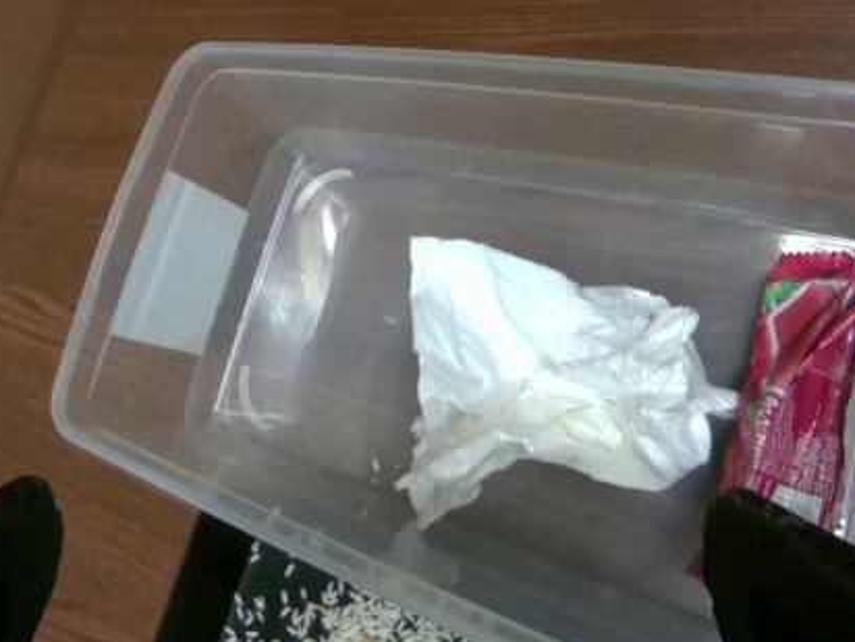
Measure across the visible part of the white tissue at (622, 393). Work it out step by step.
True span ≈ 12.2 cm
Edge pixels: (420, 381), (734, 400)
Span in the image = √((734 − 420)² + (400 − 381)²) = 315 px
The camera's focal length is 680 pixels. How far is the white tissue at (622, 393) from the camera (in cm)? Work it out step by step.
Distance = focal length × true span ÷ span in the image = 680 × 12.2 ÷ 315 = 26.3 cm
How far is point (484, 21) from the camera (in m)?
0.375
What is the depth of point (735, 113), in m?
0.214
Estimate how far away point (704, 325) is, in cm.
28.3
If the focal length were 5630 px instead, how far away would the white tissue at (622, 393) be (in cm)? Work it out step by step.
Distance = focal length × true span ÷ span in the image = 5630 × 12.2 ÷ 315 = 218.1 cm
